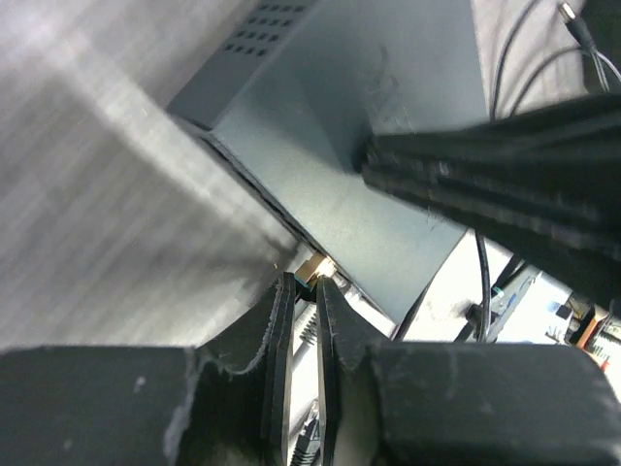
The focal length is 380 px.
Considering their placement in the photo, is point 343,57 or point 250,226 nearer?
point 343,57

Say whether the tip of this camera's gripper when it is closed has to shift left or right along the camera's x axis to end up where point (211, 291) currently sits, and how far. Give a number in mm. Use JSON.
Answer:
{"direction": "left", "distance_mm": 33}

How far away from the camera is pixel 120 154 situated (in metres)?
0.10

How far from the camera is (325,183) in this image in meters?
0.12

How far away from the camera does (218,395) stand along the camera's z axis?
0.146ft

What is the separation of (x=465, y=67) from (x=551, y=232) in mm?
84

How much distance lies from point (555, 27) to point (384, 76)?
20.2 cm

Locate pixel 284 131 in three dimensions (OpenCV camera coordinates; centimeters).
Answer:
(-0.7, -2.6, 9.7)

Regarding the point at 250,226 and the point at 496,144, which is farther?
the point at 250,226

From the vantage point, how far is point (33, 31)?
3.00 inches

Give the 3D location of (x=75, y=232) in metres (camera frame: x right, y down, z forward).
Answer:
(-0.061, -0.001, 0.098)

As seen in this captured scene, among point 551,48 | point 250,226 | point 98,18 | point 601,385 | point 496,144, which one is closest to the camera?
point 601,385

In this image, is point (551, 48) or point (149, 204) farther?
point (551, 48)

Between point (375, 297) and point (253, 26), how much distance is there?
0.396ft

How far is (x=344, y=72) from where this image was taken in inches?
4.00

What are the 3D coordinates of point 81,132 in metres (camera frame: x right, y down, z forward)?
(-0.054, -0.024, 0.089)

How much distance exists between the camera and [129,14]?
8.6 cm

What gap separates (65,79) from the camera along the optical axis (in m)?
0.08

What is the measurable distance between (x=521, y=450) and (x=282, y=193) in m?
0.09

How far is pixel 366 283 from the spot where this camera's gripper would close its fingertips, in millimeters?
30

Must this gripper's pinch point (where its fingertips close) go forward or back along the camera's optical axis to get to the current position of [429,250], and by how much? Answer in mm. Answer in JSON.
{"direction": "forward", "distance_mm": 44}

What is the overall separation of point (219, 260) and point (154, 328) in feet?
0.10

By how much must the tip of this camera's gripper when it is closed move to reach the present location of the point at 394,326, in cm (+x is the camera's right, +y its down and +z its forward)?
(6.1, 4.5, 11.5)

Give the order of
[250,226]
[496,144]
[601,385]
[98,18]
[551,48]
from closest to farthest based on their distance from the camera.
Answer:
[601,385] < [98,18] < [496,144] < [250,226] < [551,48]

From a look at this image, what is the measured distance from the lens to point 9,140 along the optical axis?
81 millimetres

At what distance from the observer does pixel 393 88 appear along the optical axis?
11.9 centimetres

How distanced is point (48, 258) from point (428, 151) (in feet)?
0.34
